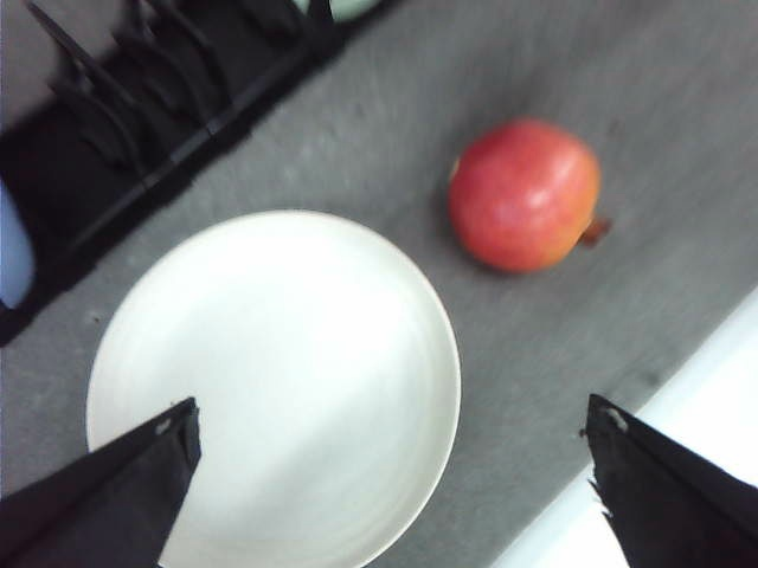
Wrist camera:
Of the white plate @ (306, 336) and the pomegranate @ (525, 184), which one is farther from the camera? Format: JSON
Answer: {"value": "white plate"}
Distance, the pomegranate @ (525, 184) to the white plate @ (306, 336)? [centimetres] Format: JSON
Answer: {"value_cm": 15.4}
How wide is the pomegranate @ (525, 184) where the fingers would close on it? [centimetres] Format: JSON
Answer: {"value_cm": 8.2}
